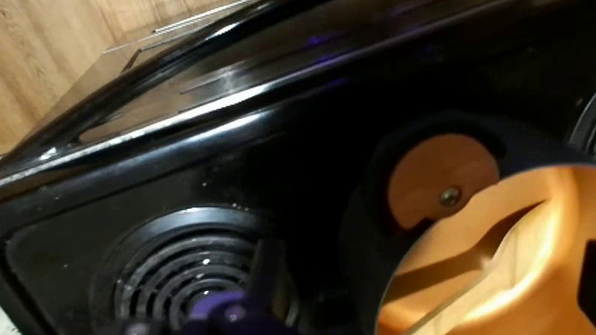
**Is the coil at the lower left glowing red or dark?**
Dark, not glowing

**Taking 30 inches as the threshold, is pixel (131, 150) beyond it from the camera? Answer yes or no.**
No.

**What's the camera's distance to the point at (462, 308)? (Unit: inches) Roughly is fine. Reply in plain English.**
From the lens, the point at (462, 308) is about 16 inches away.

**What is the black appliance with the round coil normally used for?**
It is normally used for heating and cooking food.

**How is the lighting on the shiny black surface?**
Dim, with some bright reflections

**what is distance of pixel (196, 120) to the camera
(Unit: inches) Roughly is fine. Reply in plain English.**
Pixel (196, 120) sits 17 inches from the camera.

